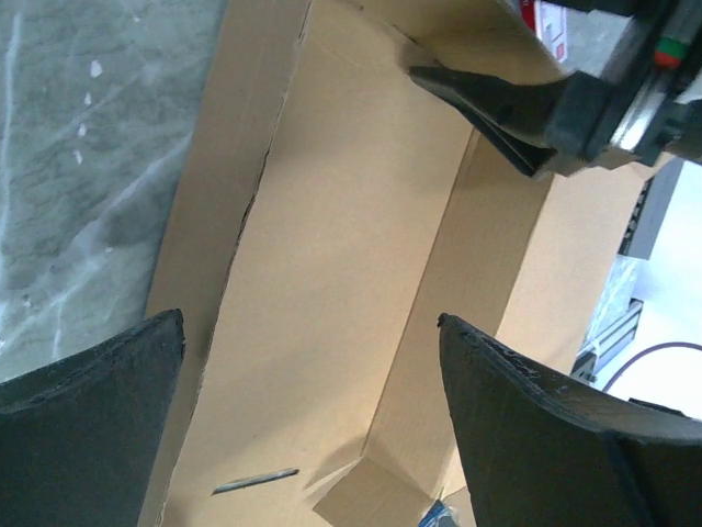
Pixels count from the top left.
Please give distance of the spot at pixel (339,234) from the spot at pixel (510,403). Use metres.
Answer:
My estimate is 0.169 m.
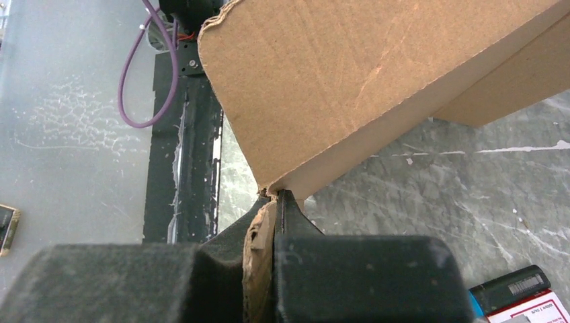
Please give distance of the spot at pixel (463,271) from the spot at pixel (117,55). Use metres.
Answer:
My estimate is 0.610 m.
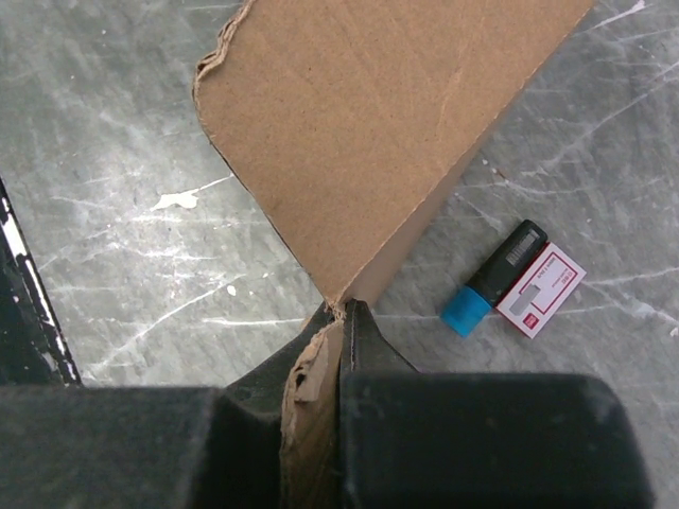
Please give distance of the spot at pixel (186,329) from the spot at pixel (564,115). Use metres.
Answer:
My estimate is 0.352 m.
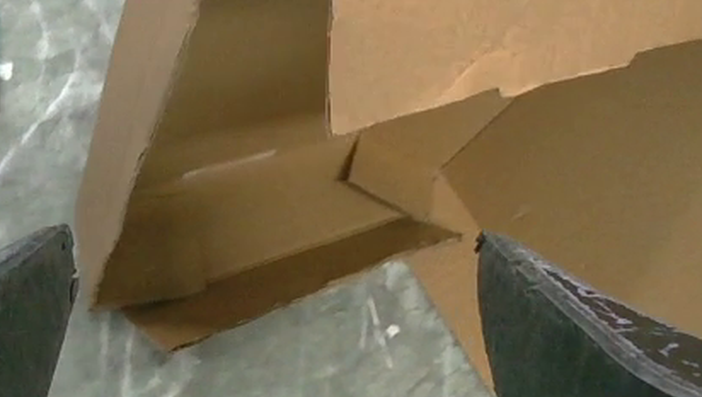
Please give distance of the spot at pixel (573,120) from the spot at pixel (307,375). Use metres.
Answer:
My estimate is 0.190 m.
